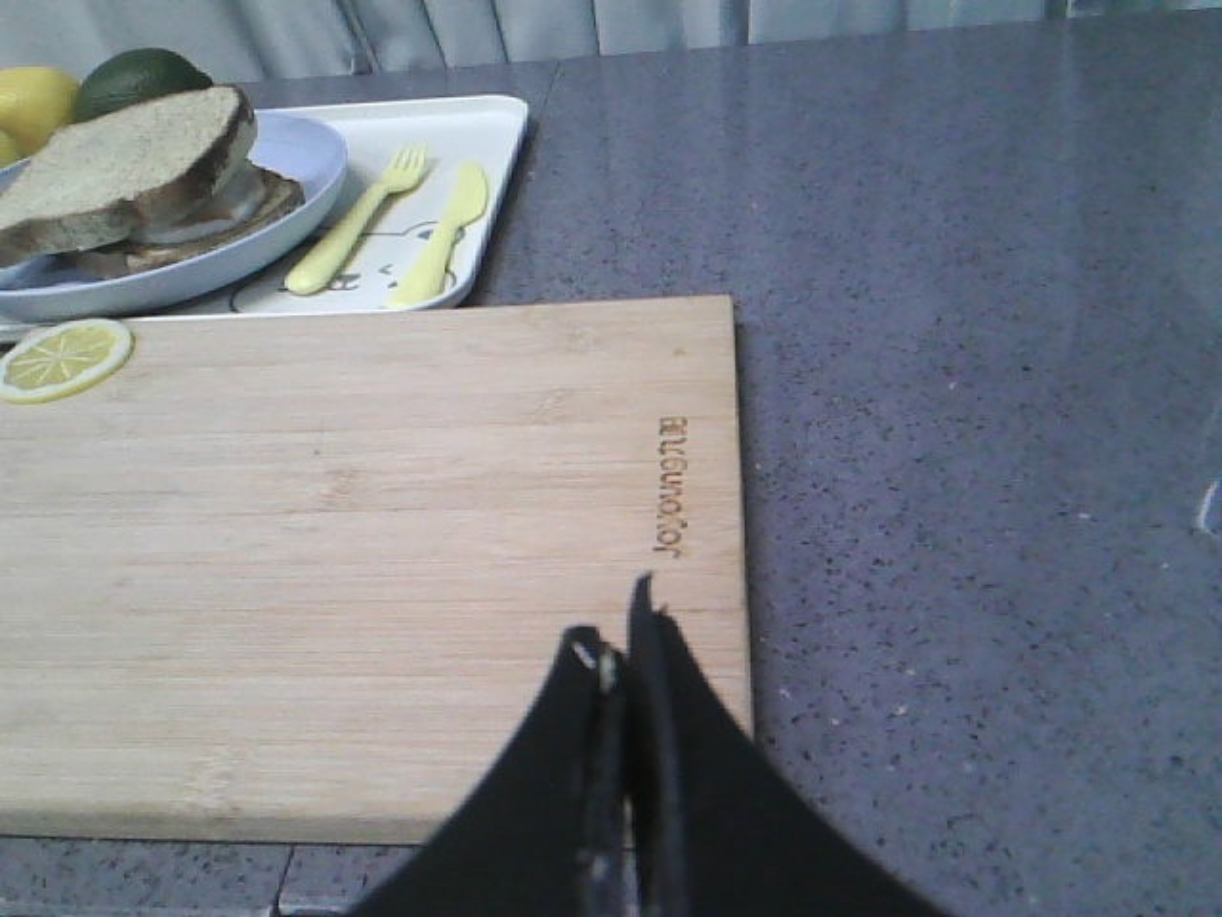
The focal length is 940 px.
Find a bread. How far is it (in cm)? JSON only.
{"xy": [121, 172], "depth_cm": 46.4}
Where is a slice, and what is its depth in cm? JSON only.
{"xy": [58, 362], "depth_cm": 41.4}
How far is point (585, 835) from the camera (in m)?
0.07
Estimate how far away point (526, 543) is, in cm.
30.9
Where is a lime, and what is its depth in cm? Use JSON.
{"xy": [142, 75], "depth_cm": 59.1}
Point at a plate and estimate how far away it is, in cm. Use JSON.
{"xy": [298, 148], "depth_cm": 58.9}
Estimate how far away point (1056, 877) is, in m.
0.23
